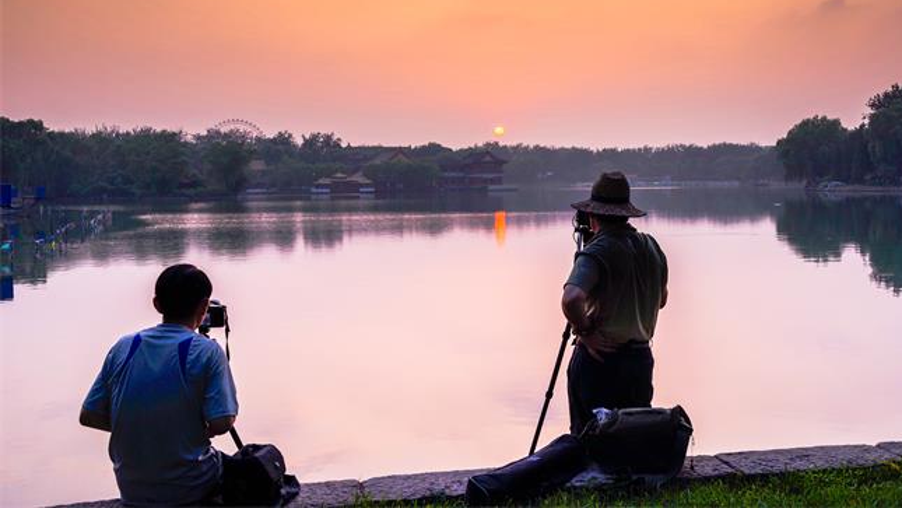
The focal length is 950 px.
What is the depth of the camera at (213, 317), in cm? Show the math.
Edge pixels: (209, 300), (209, 332)
Actual size: about 11.4 cm
Size in pixels = 332 - 300 = 32 px
Distance = focal length * actual size / size in pixels = 950 * 11.4 / 32 = 338.4 cm
